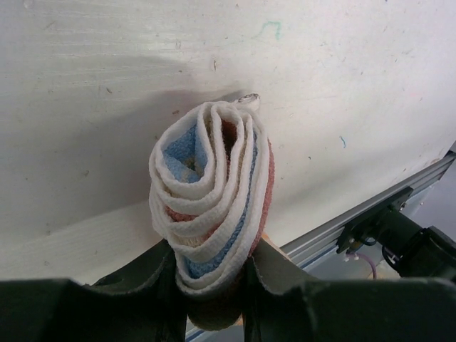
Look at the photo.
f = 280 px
Input: Tell the distance of the fingers tips to the towel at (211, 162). Report lengths in inches.
Output: around 2.3 inches
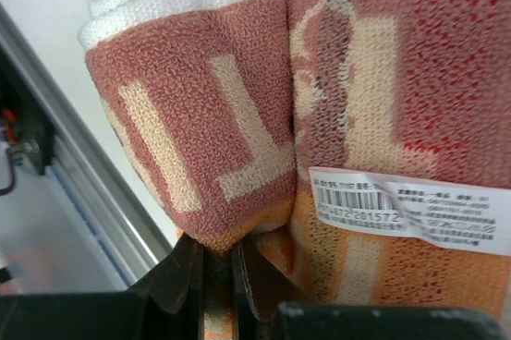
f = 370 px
Input: Tell the distance of the fingers tips to the white label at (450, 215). Report lengths in inches.
Output: around 3.5 inches
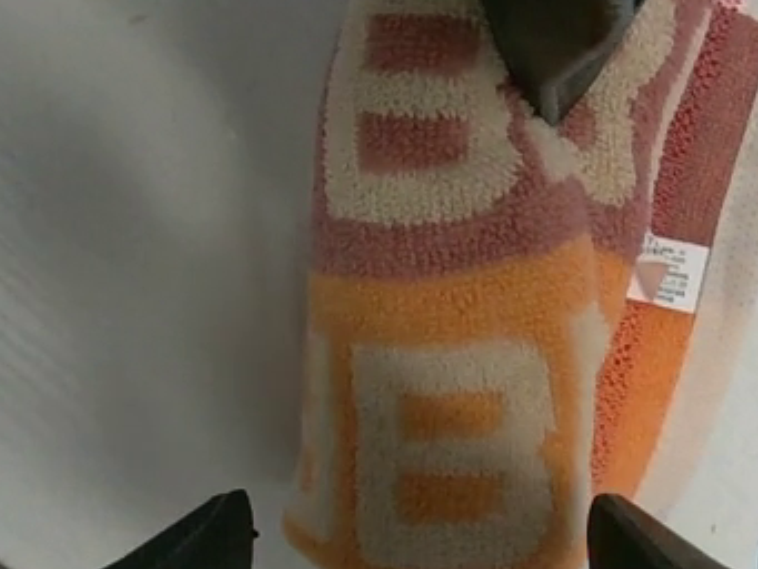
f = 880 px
Input: Tell the distance of the fingers tips to the white label. Report lengths in inches.
Output: around 3.6 inches
